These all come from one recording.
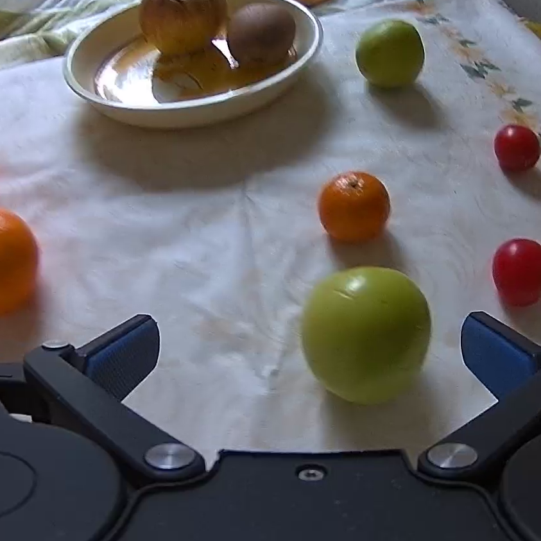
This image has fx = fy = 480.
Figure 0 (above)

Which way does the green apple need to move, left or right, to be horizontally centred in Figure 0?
left

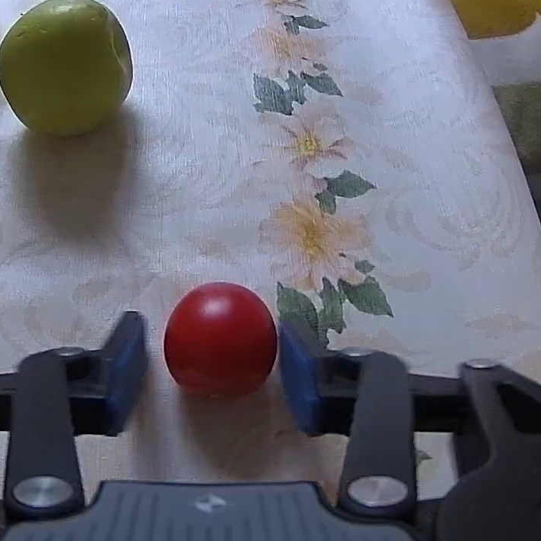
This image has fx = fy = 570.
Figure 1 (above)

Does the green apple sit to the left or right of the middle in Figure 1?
left

